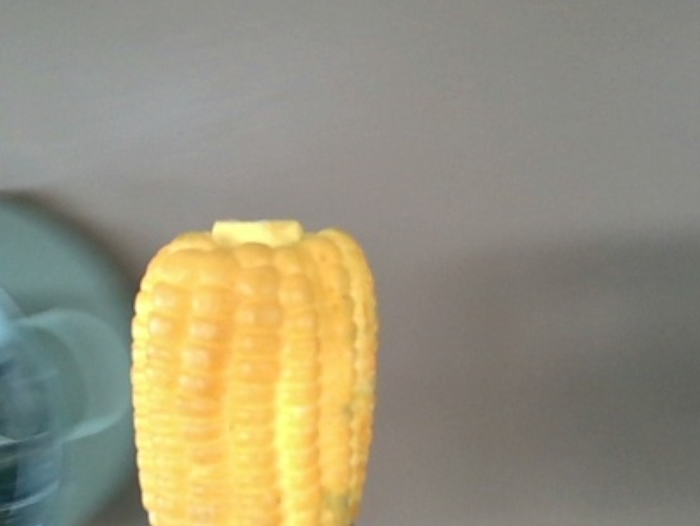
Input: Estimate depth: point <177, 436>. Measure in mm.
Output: 115 millimetres
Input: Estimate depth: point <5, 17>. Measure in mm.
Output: 434 millimetres
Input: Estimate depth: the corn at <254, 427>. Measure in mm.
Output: 115 millimetres
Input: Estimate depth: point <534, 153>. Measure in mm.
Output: 409 millimetres
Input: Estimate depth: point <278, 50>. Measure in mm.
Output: 417 millimetres
